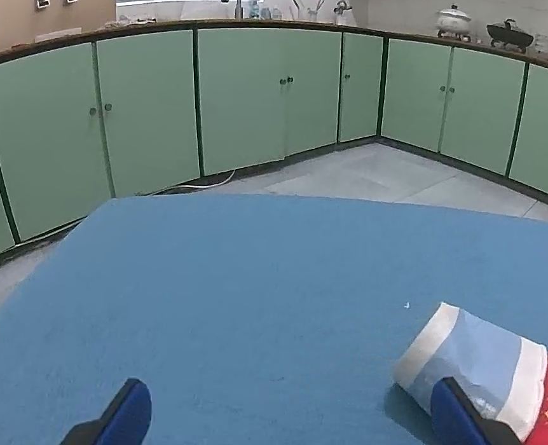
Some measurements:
| closer one (the surface at (480, 236), the surface at (244, 197)) | the surface at (480, 236) |
| the surface at (477, 219) camera depth | 0.393m |
| the surface at (105, 10) distance from viewpoint | 1.402m |
| the surface at (414, 298) z-depth | 0.273m |
| distance the surface at (477, 219) to the surface at (105, 10) | 1.670m |
| the surface at (479, 142) distance from lens | 2.055m |
